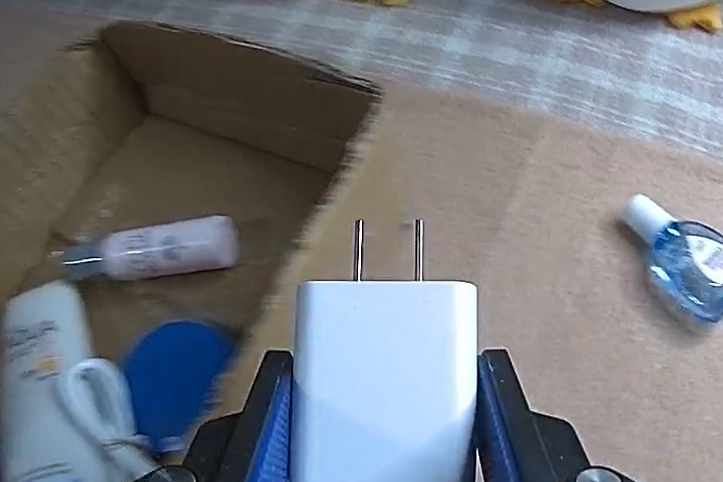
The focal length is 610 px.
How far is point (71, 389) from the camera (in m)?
0.187
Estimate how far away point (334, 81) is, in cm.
20.4
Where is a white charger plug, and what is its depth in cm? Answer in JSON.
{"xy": [383, 355], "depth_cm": 10.7}
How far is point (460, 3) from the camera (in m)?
0.314
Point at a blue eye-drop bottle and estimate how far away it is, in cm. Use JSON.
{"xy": [701, 271], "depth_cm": 19.2}
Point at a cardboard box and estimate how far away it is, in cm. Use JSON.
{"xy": [147, 124], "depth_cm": 29.3}
